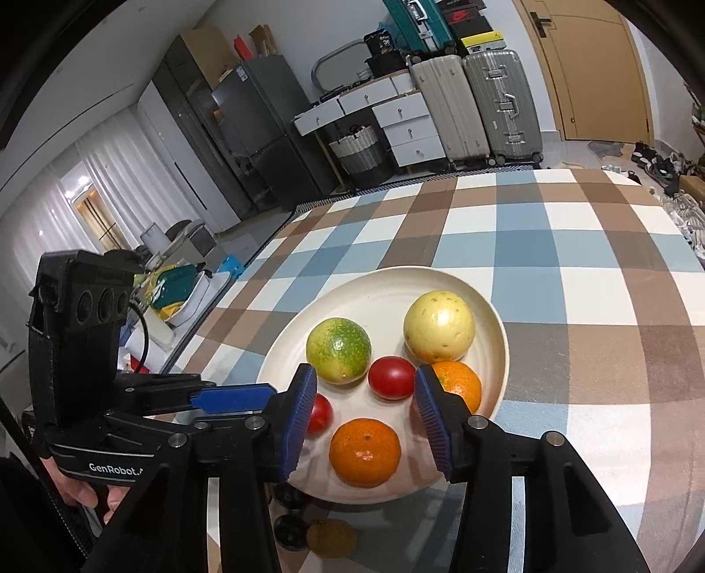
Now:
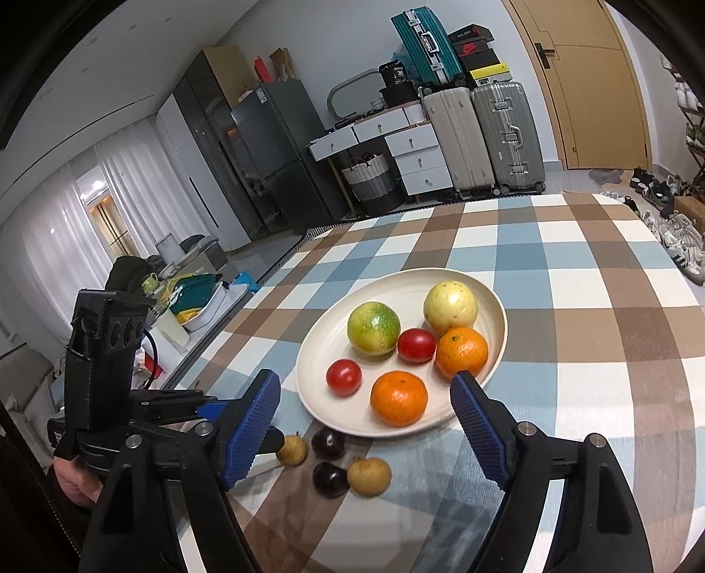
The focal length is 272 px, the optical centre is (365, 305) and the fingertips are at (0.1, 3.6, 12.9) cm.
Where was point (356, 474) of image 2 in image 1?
[315, 539]
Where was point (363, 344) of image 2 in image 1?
[323, 373]
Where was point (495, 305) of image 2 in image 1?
[493, 323]
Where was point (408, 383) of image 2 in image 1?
[375, 439]
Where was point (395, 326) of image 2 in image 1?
[362, 350]
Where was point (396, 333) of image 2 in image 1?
[364, 358]
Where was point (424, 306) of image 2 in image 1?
[405, 323]
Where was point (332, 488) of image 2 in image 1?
[294, 544]
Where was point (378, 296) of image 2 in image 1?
[350, 302]
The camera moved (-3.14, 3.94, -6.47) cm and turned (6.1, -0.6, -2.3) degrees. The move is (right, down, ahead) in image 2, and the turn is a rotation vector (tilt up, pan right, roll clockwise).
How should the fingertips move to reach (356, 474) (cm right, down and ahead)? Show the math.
In image 1: (315, 539)
Lens distortion: too large to triangulate
Depth ≈ 17.5 cm
Right of the camera ≈ -0.7 cm
Down from the camera ≈ 12.7 cm
Offset = (right, down, depth) - fingertips = (-0.7, 12.7, 17.5) - (0.1, 3.6, 12.9) = (-0.8, 9.1, 4.6) cm
Would the fingertips close on that exact spot? no
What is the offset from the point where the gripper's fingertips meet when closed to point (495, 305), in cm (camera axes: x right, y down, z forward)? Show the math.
In image 1: (493, 323)
Lens distortion: small
Corrected for the turn = (493, 323) rotated by (-6.1, 0.6, 2.3) degrees = (497, 358)
Parallax in y = 358 - 305 = 53 px
Pixels from centre = 358 - 305 = 53 px
Depth = (focal length × move down - pixels from centre × move ahead) / parallax = (272 × 3.94 - 53 × (-6.47)) / 53 = (1071.68 - (-342.91)) / 53 = 1414.59 / 53 = 26.7 cm
Right of the camera ≈ 13.9 cm
Down from the camera ≈ 0.1 cm
Offset = (right, down, depth) - fingertips = (13.9, 0.1, 26.7) - (0.1, 3.6, 12.9) = (13.8, -3.5, 13.8) cm
Would the fingertips close on that exact spot? no
